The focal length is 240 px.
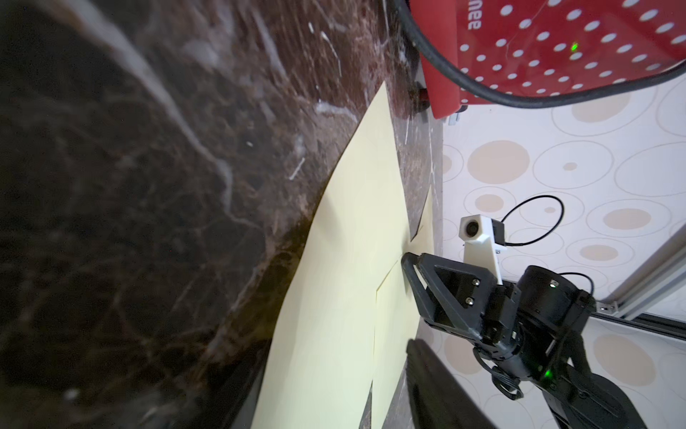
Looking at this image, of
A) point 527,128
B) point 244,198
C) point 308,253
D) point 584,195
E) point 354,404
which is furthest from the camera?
point 584,195

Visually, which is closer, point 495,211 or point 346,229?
point 346,229

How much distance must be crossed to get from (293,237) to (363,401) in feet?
0.625

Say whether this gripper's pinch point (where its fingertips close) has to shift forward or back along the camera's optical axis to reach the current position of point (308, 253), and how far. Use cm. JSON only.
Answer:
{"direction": "forward", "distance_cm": 1.8}

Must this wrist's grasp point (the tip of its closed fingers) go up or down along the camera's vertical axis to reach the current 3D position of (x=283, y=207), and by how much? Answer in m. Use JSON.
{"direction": "up", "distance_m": 0.053}

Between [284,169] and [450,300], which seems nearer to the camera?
[284,169]

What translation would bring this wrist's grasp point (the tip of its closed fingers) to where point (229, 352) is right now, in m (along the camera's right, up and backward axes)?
(-0.038, 0.007, 0.014)

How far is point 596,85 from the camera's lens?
0.181m

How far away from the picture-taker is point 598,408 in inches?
8.20

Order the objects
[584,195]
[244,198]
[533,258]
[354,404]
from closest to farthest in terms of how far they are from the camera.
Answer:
[244,198]
[354,404]
[584,195]
[533,258]

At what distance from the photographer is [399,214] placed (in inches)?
9.59

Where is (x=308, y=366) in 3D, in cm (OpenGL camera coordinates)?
(-1.7, -7.5, -12.7)

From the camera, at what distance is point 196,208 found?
0.215 feet

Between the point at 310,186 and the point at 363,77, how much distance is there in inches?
2.97

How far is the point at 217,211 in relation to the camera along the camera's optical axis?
0.071 metres

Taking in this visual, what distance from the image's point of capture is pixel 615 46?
0.493 feet

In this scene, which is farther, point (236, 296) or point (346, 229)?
point (346, 229)

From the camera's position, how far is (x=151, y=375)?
2.39 inches

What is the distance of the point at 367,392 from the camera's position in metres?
0.226

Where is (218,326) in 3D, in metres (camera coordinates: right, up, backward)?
(-0.039, -0.033, -0.076)

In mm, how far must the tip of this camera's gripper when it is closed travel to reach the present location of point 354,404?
141

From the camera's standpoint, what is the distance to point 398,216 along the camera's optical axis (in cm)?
23.8

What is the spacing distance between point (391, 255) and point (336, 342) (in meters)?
0.107

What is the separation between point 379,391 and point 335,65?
29.0cm

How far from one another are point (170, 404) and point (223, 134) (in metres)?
0.072

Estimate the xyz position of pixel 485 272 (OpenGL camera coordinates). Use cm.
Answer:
(13.5, -5.1, -22.3)

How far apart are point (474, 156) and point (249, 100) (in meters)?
0.514
